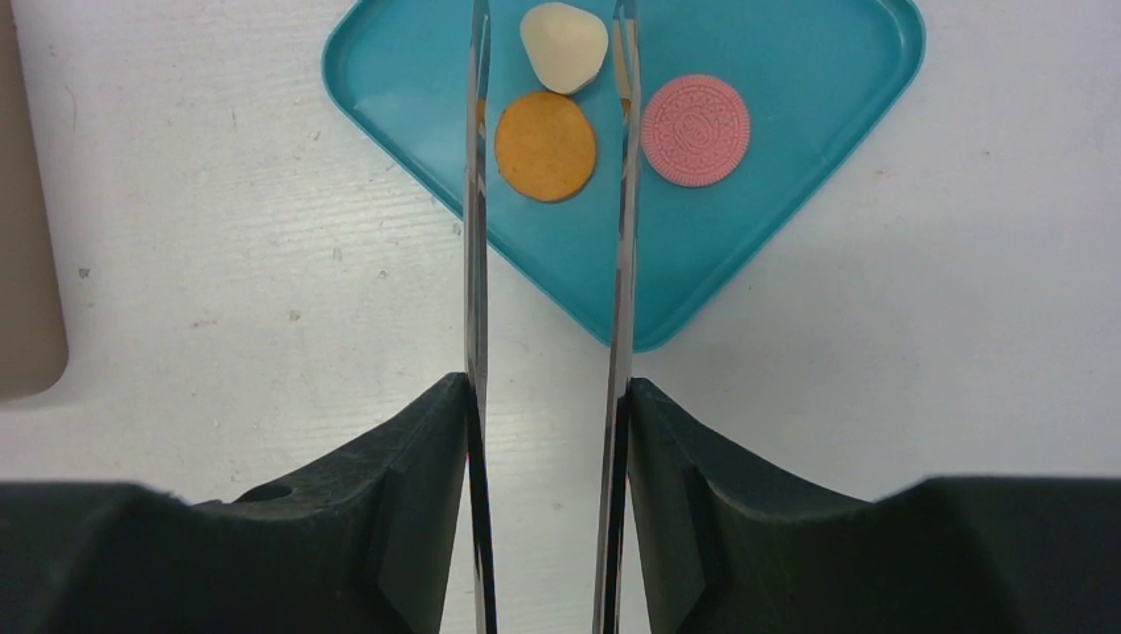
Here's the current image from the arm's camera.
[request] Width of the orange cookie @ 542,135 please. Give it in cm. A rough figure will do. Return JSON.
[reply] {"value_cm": 4}
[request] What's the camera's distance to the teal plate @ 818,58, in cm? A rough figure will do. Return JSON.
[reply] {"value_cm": 24}
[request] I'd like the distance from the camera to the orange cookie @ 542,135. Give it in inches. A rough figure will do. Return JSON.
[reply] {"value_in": 9}
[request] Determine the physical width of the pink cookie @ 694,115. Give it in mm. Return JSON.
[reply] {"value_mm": 44}
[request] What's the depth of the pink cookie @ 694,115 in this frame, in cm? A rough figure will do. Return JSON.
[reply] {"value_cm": 23}
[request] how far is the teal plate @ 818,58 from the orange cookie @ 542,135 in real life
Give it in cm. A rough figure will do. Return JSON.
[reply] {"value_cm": 12}
